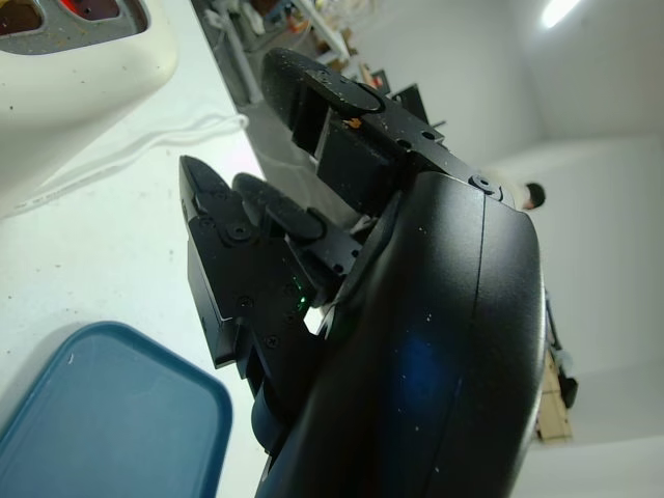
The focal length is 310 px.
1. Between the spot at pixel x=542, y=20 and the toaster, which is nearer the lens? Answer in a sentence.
The toaster is closer.
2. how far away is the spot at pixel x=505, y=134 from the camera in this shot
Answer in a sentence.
It's 3.69m away.
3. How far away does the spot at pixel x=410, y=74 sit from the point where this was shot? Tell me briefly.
Looks like 3.82m.
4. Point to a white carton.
This photo doesn't show any white carton.
